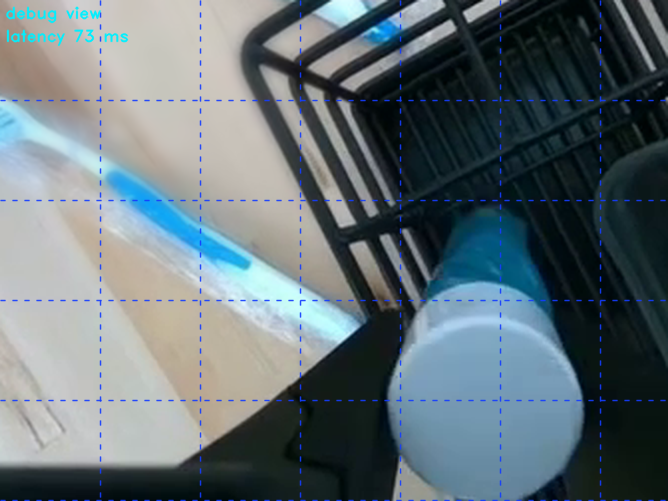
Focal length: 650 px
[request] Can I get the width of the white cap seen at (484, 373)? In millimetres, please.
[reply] Approximately 22 millimetres.
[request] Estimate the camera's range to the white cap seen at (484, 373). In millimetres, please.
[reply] Approximately 72 millimetres.
